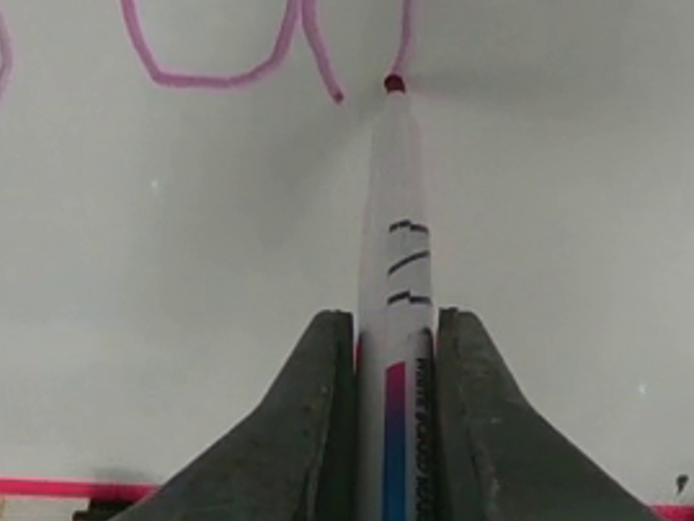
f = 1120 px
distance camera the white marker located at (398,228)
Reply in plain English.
The distance between the lens and the white marker located at (398,228) is 15.5 cm.
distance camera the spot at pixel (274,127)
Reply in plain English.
The distance between the lens and the spot at pixel (274,127) is 20.1 cm.
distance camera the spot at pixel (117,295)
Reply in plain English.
The distance between the lens and the spot at pixel (117,295) is 23.5 cm.
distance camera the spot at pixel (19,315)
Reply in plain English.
The distance between the lens and the spot at pixel (19,315) is 24.1 cm.
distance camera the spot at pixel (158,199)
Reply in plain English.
The distance between the lens and the spot at pixel (158,199) is 21.5 cm.
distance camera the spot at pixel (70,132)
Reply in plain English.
The distance between the lens and the spot at pixel (70,132) is 20.5 cm.
